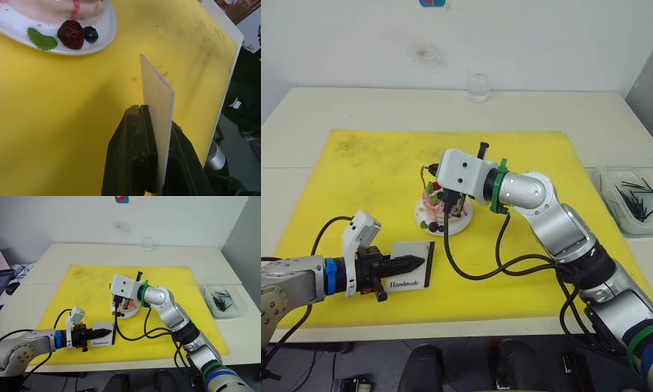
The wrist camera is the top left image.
[request] I want to know how far point <94, 105> is from the camera. Report lengths in millimetres.
[reply] about 123 millimetres
[request] What's the distance to point <131, 75> from the camera position in millimetres?
[reply] about 158 millimetres
[request] Now determine: point <78, 111> or point <59, 174>, which is farther from the camera?
[reply] point <78, 111>
[request] Give me the depth of point <125, 98>. Report lengths in millimetres.
[reply] about 141 millimetres
[request] Determine the distance from point <131, 75> to point <94, 105>. Report lengths in millimetres.
[reply] about 52 millimetres
[request] What is the depth value of point <55, 182> in millimetres?
[reply] about 91 millimetres
[request] How far would I have to move to get from point <59, 174> to point <143, 113> in a straight line in millimetres?
[reply] about 62 millimetres
[request] Looking at this photo, what's the depth of point <143, 113> in millimetres?
[reply] about 78 millimetres
